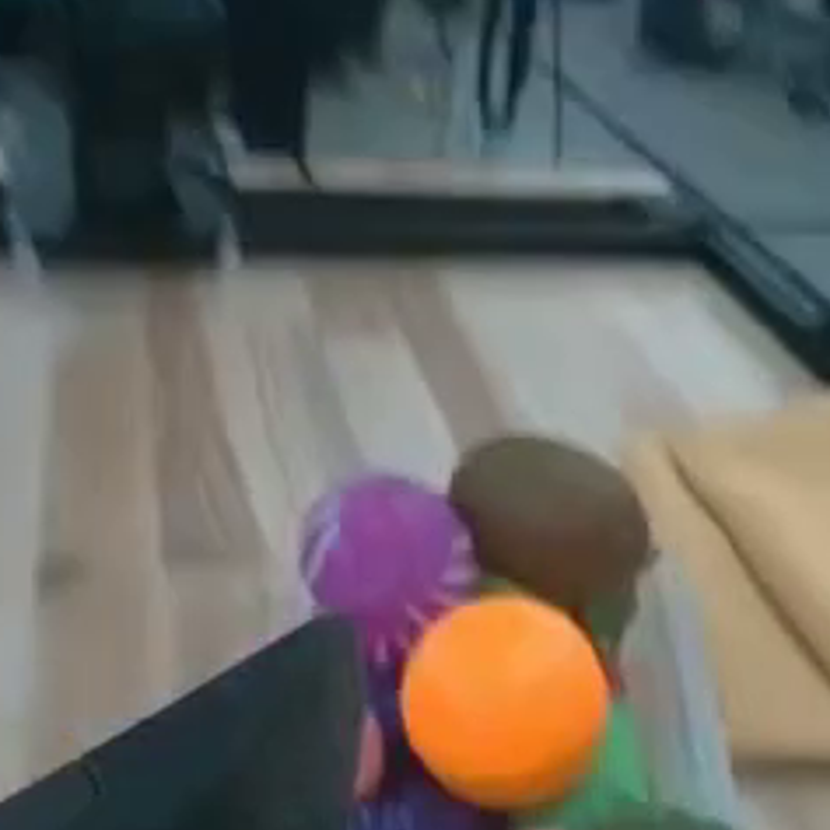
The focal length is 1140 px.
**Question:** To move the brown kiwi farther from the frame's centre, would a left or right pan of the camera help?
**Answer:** left

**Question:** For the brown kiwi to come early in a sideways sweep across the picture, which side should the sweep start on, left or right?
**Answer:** right

